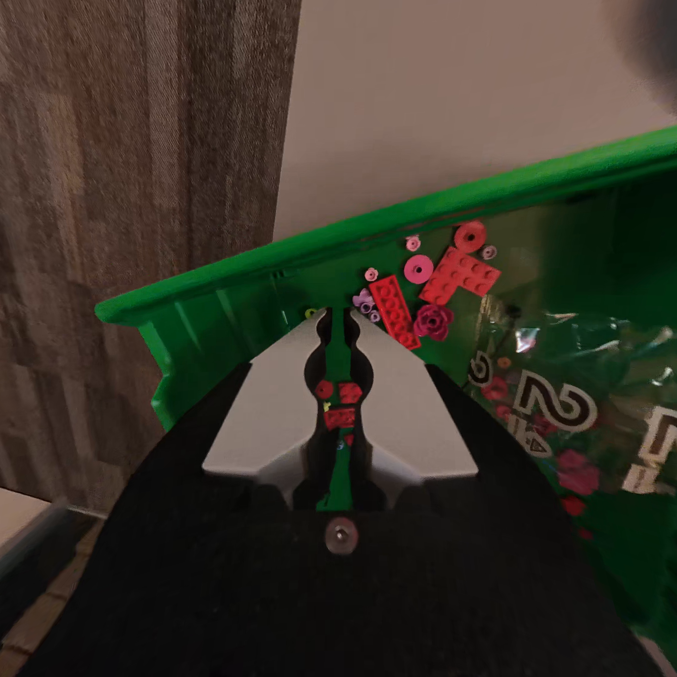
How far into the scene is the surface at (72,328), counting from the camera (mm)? Approx. 1197 millimeters.
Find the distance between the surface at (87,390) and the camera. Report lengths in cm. Approx. 132.3 centimeters.
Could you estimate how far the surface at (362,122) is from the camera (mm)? Approx. 141 millimeters.
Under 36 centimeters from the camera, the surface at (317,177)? Yes.
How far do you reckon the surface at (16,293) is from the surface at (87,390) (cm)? Approx. 47.8 centimeters.
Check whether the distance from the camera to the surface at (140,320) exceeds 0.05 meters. Yes.
